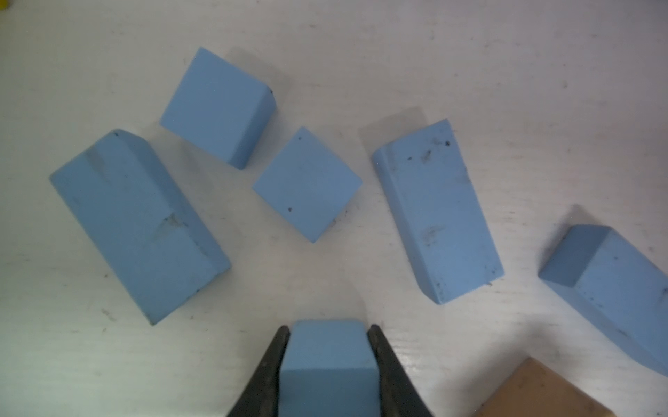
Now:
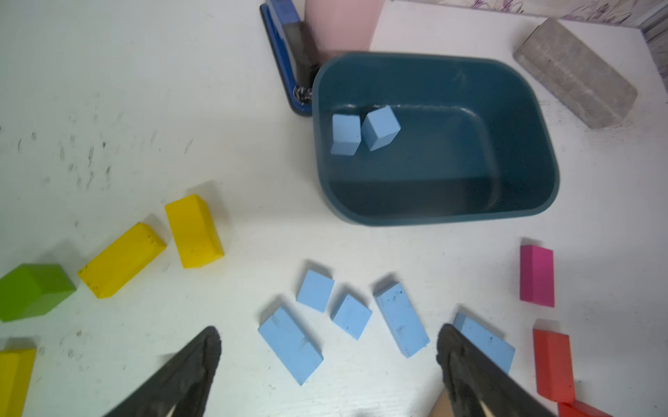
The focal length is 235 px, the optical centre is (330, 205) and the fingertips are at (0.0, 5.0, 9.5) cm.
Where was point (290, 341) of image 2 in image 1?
[135, 214]
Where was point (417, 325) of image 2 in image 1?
[477, 233]
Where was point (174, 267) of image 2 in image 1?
out of view
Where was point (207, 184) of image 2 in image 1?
out of view
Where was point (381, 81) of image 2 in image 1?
out of view
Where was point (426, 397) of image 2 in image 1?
[464, 390]
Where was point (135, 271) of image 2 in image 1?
out of view
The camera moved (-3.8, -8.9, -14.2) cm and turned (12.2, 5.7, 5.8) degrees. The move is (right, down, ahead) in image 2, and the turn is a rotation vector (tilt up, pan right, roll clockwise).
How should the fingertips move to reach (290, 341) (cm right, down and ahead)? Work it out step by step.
In image 1: (135, 214)
Lens distortion: small
Corrected for the turn = (135, 214) rotated by (-12.2, -5.7, -5.8) degrees = (87, 293)
Shift in x = 87 - 290 = -203 px
Pixels from centre = 87 - 330 = -243 px
Depth = (focal length * move right - pixels from centre * move ahead) / shift = (235 * (-3.8) - (-243) * (-14.2)) / (-203) = (-893 - 3450.6) / (-203) = -4343.6 / (-203) = 21.4 cm
Right of the camera ~ -3.6 cm
Down from the camera ~ 11.7 cm
Offset = (right, down, depth) - fingertips = (-3.6, 11.7, 21.4) - (0.0, 5.0, 9.5) = (-3.6, 6.7, 11.9) cm
Between the fingers? no
